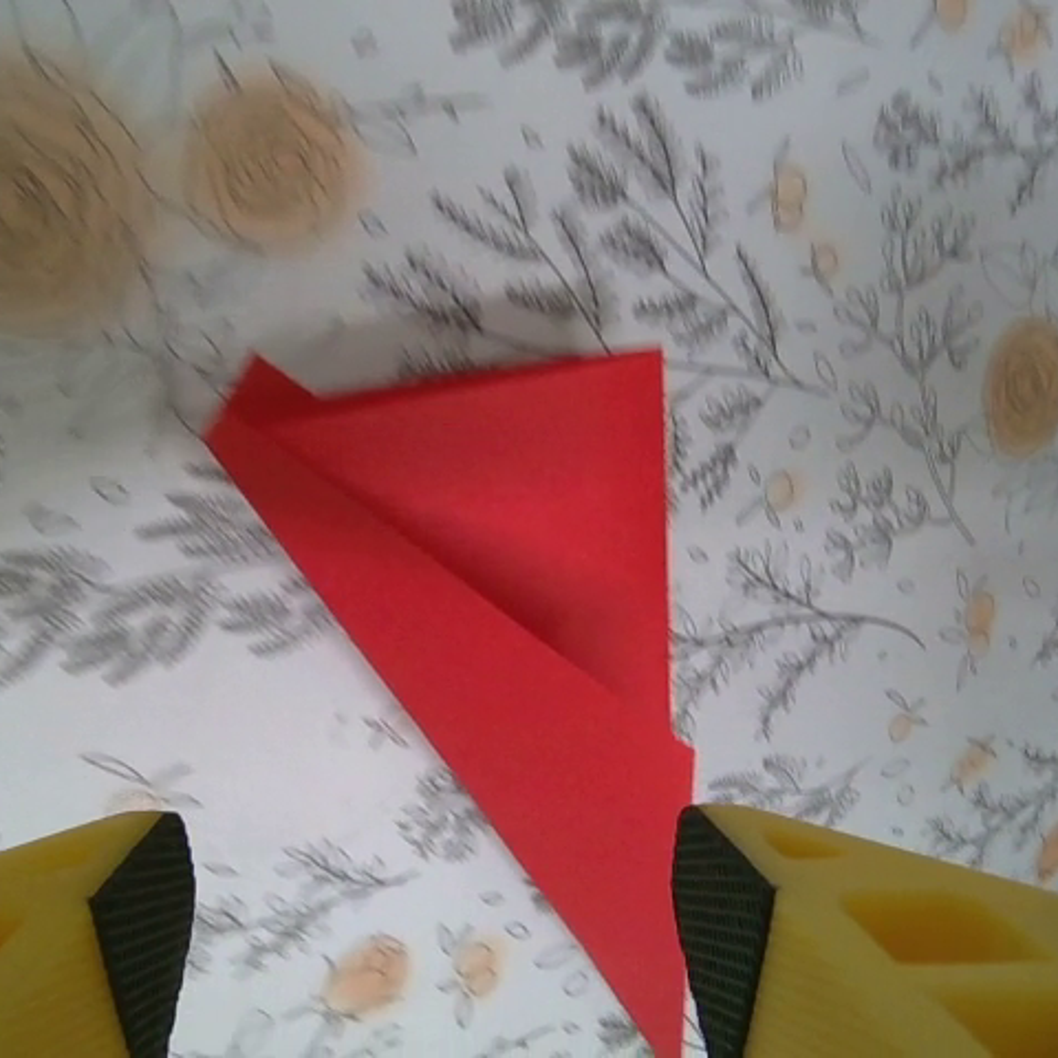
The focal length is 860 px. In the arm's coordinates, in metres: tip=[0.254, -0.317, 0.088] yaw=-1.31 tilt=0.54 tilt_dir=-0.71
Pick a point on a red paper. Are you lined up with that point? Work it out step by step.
Red paper: at (519, 596)
Where the gripper would land: (252, 662)
Offset right in the picture ≈ 0.049 m
Offset up in the picture ≈ 0.010 m
Picture right, in the arm's axes = (cos(yaw), sin(yaw)) = (cos(-1.31), sin(-1.31)) = (0.258, -0.966)
Picture up, in the arm's axes = (-sin(yaw), cos(yaw)) = (0.966, 0.258)
Move = offset right × picture right + offset up × picture up = 0.049 × (0.258, -0.966) + 0.010 × (0.966, 0.258) = (0.022, -0.045) m
Target = tip + move = (0.254, -0.317) + (0.022, -0.045) = (0.276, -0.362) m
Distance to move = √(0.022² + (-0.045)²) = 0.050 m
Lined up (within 0.02 m)? 0.050 ≥ 0.02, so no
